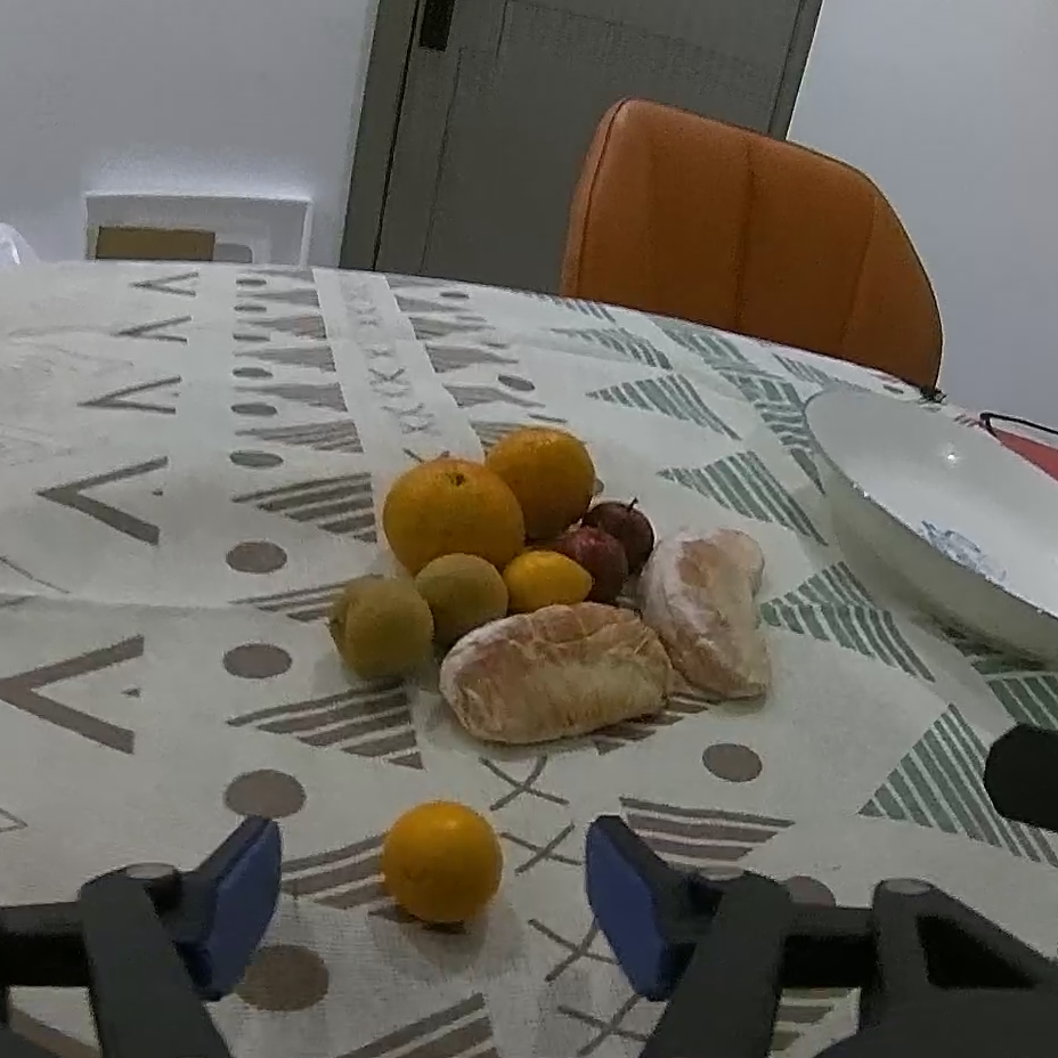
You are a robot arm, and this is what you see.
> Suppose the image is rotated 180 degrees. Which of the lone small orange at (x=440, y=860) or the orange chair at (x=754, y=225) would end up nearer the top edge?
The lone small orange
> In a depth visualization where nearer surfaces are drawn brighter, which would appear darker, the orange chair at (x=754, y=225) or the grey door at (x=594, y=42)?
The grey door
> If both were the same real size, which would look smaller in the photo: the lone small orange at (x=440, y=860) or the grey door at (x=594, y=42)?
The grey door
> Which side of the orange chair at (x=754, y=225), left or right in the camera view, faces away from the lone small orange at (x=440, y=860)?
Right
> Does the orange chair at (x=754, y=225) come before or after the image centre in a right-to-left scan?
Before
